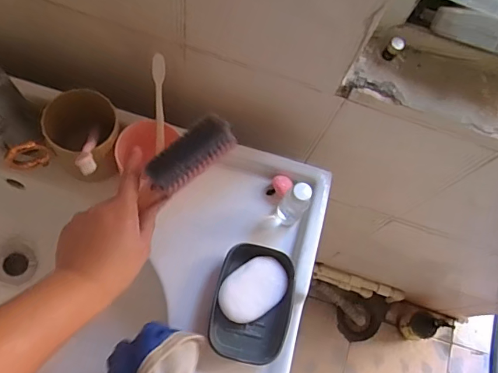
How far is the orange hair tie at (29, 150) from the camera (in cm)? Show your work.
Edge pixels: (4, 161), (50, 151)
True size across the line of sight ≈ 5.4 cm
Apparent size = √((50 - 4)² + (161 - 151)²) = 47 px
Focal length ≈ 440 px
Depth = focal length · true size / apparent size = 440 · 5.4 / 47 = 50.6 cm
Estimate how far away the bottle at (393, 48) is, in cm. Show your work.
Edge pixels: (401, 37), (386, 60)
True size across the line of sight ≈ 3.1 cm
Apparent size = √((401 - 386)² + (60 - 37)²) = 27 px
Depth = focal length · true size / apparent size = 440 · 3.1 / 27 = 50.5 cm
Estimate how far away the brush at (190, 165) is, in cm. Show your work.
Edge pixels: (138, 196), (229, 123)
True size across the line of sight ≈ 11.6 cm
Apparent size = √((229 - 138)² + (196 - 123)²) = 117 px
Depth = focal length · true size / apparent size = 440 · 11.6 / 117 = 43.6 cm
